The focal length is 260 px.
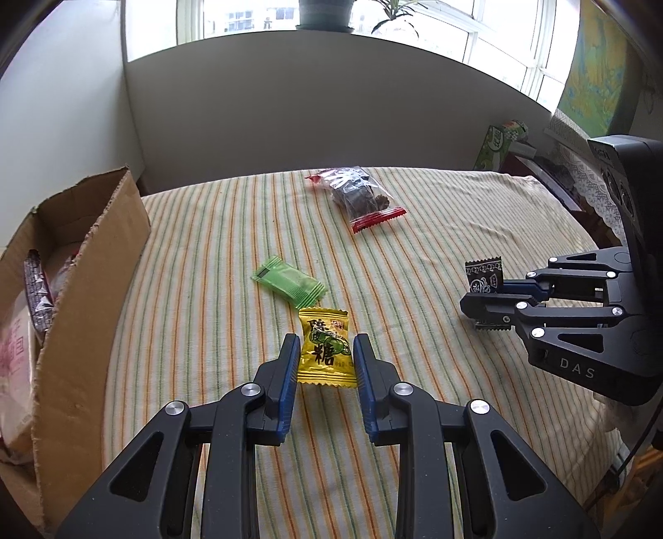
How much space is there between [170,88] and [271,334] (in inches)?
25.19

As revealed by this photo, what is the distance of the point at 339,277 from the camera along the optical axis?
0.570ft

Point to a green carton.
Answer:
(499,143)

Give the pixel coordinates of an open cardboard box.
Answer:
(89, 264)

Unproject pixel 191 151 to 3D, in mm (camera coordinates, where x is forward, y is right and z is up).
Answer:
(546, -355, 328)

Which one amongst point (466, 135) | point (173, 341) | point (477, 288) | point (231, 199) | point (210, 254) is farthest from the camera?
point (466, 135)

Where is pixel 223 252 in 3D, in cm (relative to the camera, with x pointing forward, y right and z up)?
(17.9, -7.7, 1.7)

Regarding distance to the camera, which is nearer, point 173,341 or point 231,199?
point 173,341

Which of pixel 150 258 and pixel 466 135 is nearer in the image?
pixel 150 258

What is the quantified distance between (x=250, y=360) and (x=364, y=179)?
17.1 centimetres

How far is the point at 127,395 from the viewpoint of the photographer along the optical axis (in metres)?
0.105

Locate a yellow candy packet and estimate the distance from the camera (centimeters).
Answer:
(326,347), 12.0 centimeters

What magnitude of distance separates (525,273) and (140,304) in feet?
1.084

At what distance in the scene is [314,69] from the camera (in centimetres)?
46.6

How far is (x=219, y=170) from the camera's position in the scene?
2.021ft

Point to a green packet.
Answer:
(289, 281)

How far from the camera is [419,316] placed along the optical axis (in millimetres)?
159

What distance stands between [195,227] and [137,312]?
3.44 inches

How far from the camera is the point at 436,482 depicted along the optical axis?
0.039 m

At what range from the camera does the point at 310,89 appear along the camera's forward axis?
50.7cm

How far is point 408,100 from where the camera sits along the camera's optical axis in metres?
0.571

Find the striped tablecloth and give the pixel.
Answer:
[435, 232]
